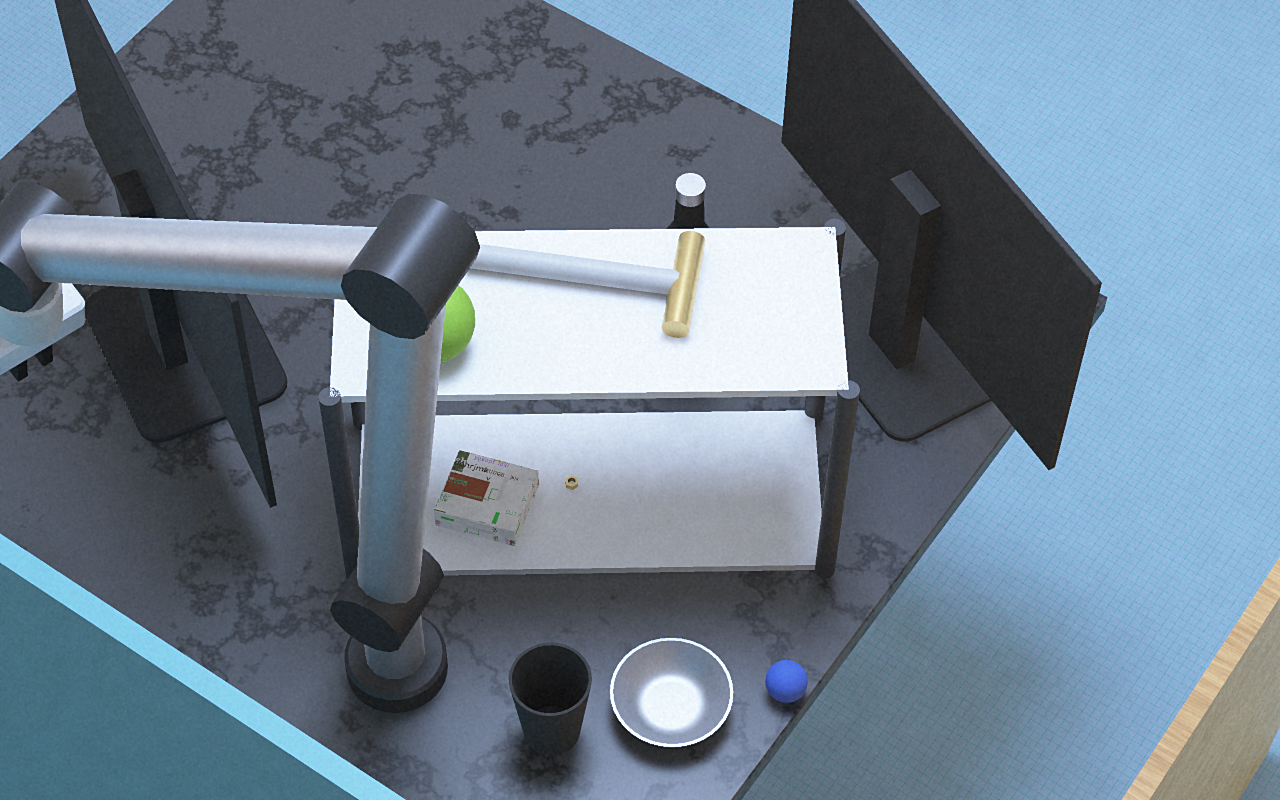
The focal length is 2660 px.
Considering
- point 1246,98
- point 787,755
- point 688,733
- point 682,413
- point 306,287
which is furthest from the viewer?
point 1246,98

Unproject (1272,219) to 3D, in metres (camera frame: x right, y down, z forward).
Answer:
(0.947, -0.270, 3.985)

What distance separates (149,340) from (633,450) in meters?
0.550

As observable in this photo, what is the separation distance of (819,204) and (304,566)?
2.427ft

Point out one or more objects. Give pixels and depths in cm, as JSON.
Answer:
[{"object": "hammer", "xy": [614, 274], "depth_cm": 255.2}, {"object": "monitor", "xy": [936, 243], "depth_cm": 274.9}]

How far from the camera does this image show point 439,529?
109.79 inches

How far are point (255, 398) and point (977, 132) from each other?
5.897ft

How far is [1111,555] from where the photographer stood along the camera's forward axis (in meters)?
3.647

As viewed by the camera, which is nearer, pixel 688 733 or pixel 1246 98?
pixel 688 733

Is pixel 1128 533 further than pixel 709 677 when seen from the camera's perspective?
Yes

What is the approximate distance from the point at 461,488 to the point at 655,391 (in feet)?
1.177

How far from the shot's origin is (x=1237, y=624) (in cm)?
245.5

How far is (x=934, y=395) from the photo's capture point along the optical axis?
289.3cm

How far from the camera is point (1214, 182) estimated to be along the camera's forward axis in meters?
4.024

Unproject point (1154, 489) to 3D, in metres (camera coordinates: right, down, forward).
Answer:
(0.717, 0.125, 3.709)

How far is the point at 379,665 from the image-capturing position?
264.3 cm

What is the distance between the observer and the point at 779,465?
2839 mm

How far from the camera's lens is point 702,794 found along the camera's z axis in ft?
8.626
